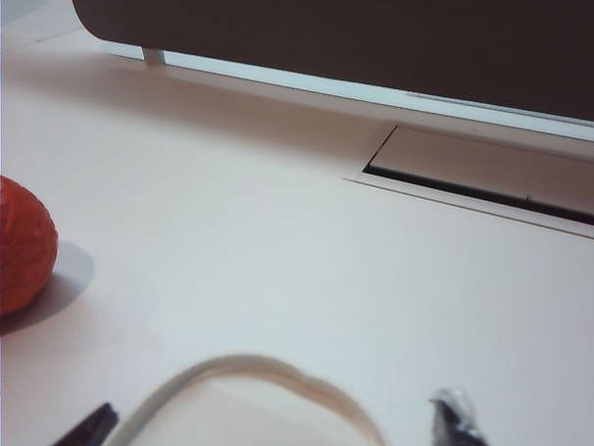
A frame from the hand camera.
how far is the red-orange ball off the gripper centerline, left or right? No need to be exact.
Estimate: 130 mm to the left.
Measured only along the gripper's pointing direction, how far away from the fingertips is the red-orange ball? No need to be exact.
The red-orange ball: 113 mm.
